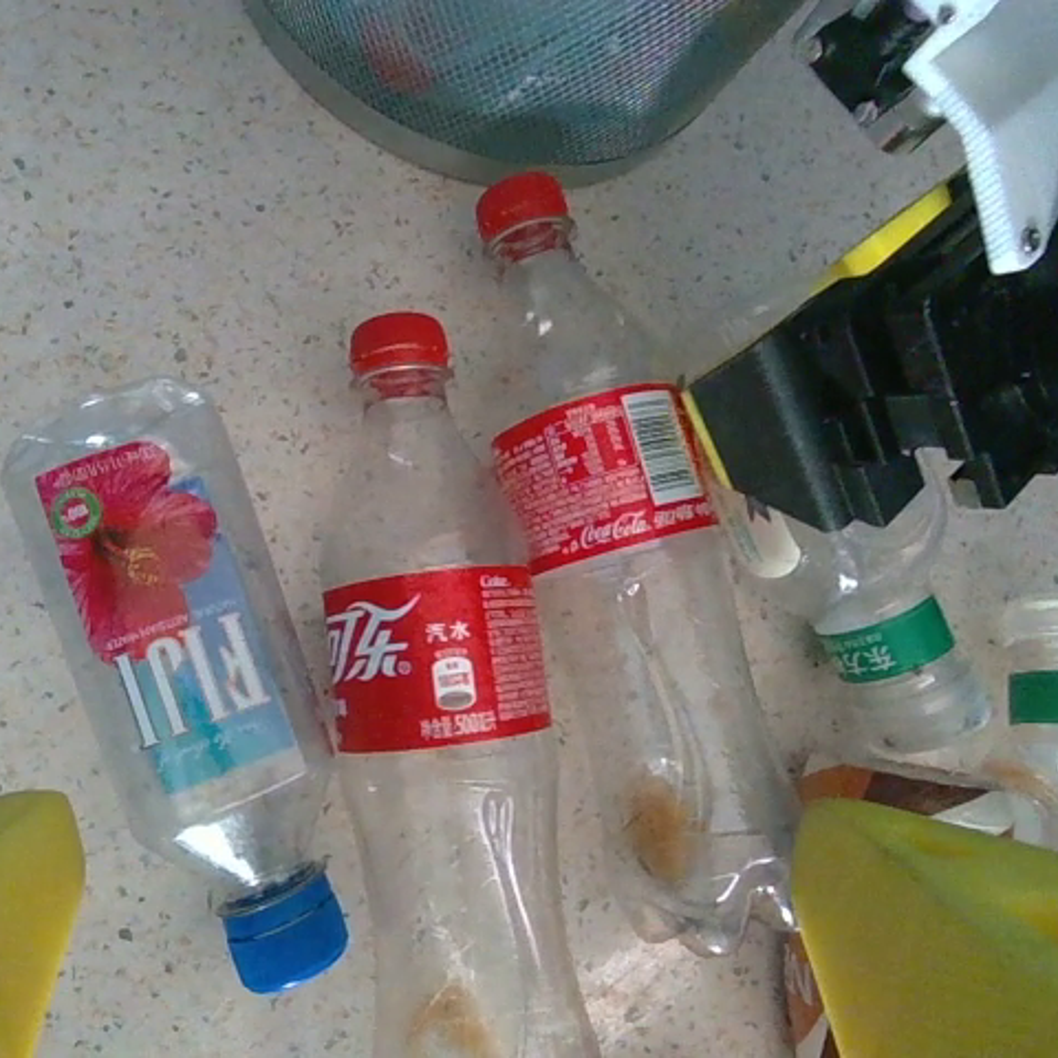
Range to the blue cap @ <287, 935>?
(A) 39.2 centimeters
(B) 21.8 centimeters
B
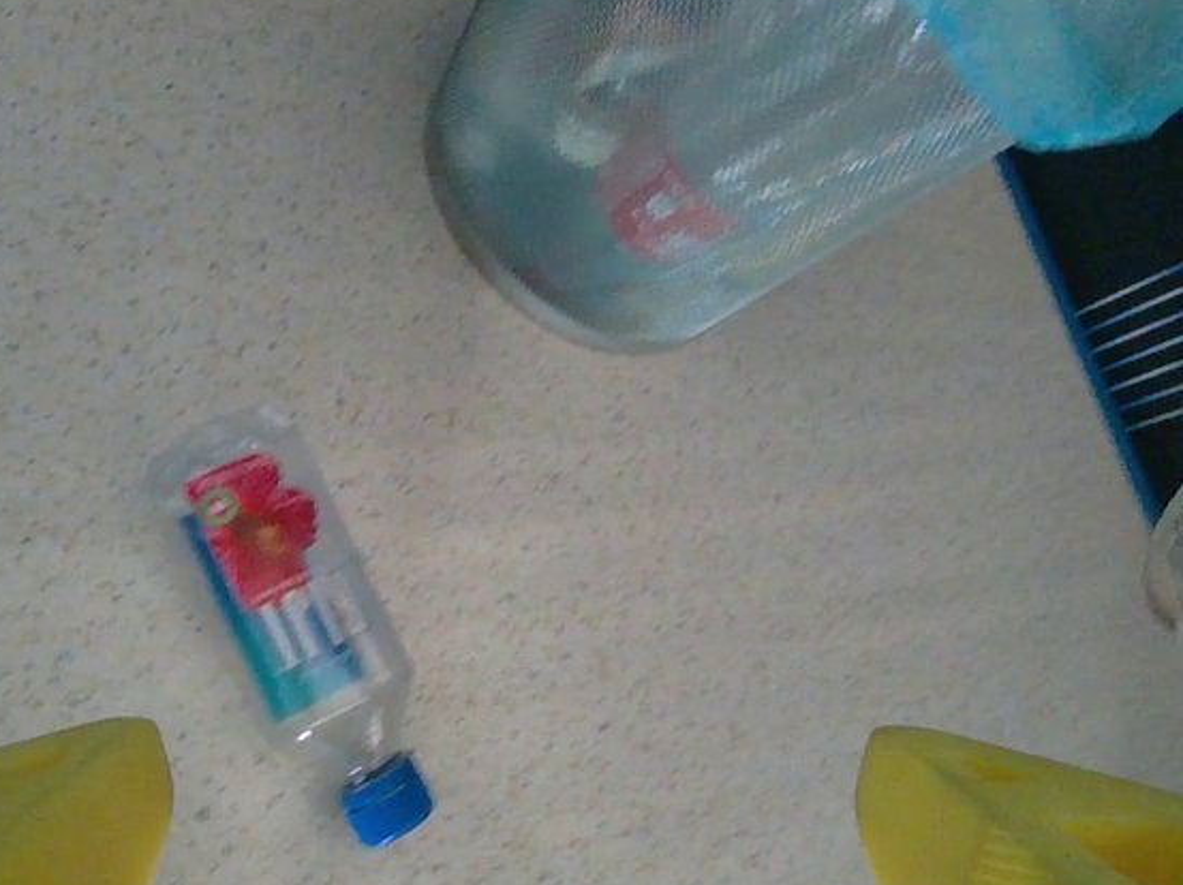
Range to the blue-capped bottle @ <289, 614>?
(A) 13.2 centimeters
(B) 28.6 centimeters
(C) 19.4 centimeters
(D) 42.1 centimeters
B
